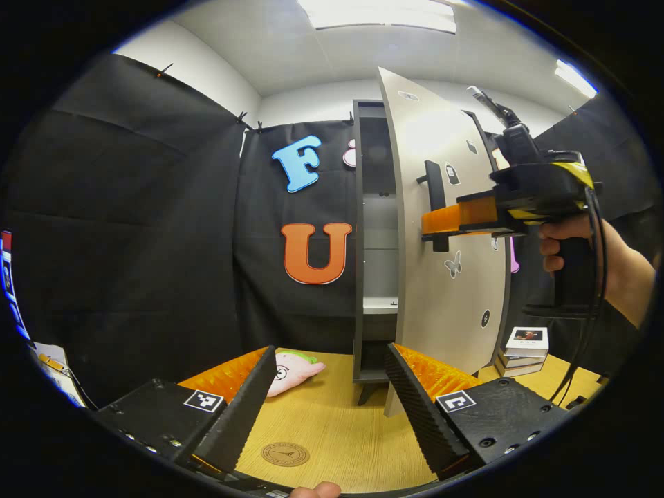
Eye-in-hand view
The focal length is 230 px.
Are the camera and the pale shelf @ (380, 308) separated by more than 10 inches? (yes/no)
Yes
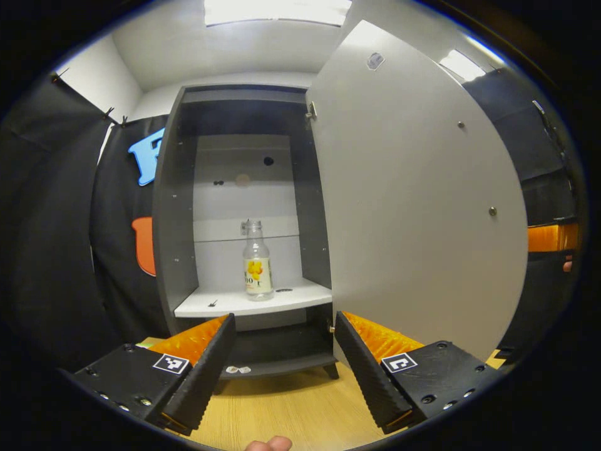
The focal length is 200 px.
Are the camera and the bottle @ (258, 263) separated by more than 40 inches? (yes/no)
No
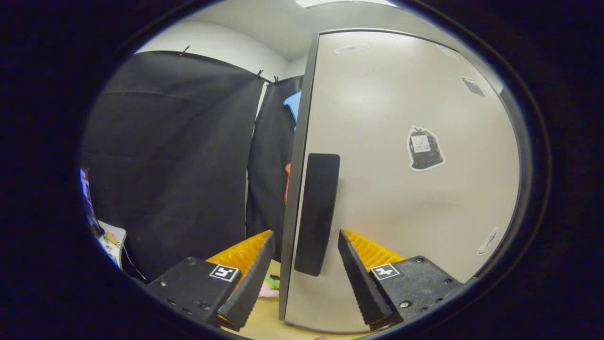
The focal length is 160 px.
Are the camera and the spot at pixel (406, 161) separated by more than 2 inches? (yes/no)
Yes
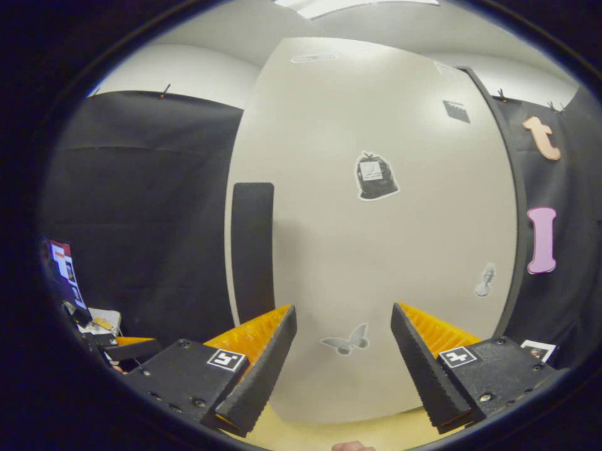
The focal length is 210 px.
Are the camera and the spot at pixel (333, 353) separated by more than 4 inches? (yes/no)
Yes
